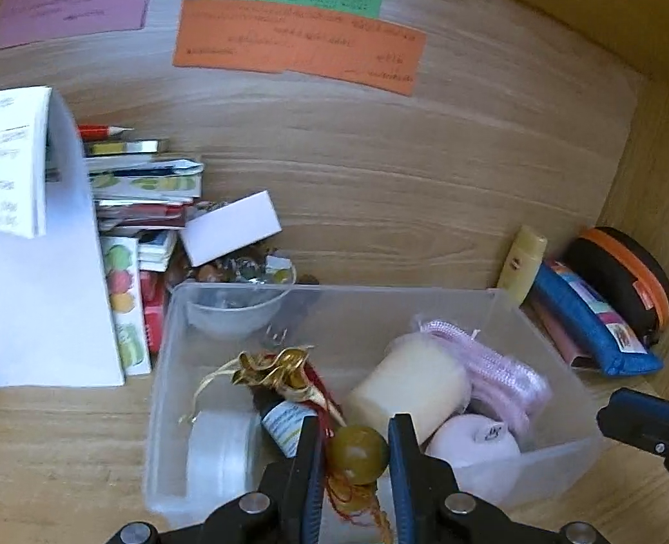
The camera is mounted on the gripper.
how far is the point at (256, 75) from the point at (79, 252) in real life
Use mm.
approximately 196 mm
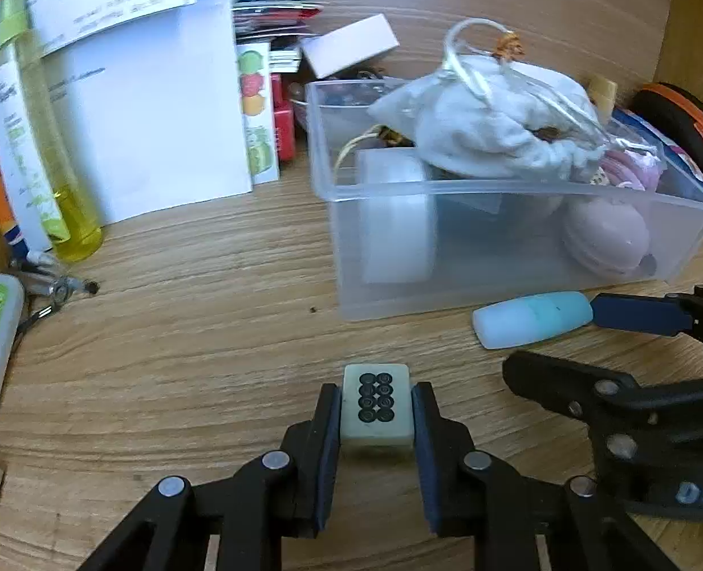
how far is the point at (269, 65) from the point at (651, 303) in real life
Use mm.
approximately 270 mm
